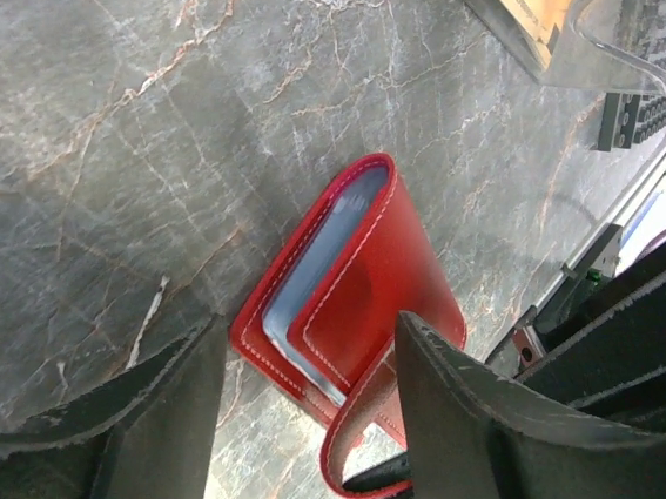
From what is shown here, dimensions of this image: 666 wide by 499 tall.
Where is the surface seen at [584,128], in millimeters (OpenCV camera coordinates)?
(174, -84, 359)

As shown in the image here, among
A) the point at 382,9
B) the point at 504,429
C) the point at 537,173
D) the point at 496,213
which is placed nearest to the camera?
the point at 504,429

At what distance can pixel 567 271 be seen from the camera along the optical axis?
41.3 centimetres

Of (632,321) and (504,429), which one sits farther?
(632,321)

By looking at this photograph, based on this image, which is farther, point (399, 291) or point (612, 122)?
point (612, 122)

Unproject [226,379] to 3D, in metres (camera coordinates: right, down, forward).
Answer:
(-0.034, 0.041, 0.159)

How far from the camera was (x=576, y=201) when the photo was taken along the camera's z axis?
0.387 metres

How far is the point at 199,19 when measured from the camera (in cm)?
12.3

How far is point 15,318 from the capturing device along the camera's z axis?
0.107 metres

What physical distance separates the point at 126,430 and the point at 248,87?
0.323ft

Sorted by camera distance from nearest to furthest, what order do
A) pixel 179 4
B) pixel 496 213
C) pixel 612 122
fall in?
pixel 179 4 < pixel 496 213 < pixel 612 122

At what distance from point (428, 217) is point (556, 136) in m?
0.146

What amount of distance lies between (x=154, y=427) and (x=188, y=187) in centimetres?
6.8

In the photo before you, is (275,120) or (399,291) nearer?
(275,120)

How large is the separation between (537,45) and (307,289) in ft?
0.598

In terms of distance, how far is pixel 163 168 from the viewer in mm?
125

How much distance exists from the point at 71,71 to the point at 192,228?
0.157ft

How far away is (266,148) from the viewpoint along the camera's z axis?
0.489 ft

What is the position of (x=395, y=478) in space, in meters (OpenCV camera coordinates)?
(0.019, 0.070, 0.153)

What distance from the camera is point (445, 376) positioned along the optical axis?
0.096 m

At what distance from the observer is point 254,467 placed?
0.590 feet

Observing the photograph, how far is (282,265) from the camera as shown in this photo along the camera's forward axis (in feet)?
0.527

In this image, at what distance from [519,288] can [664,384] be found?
217 mm
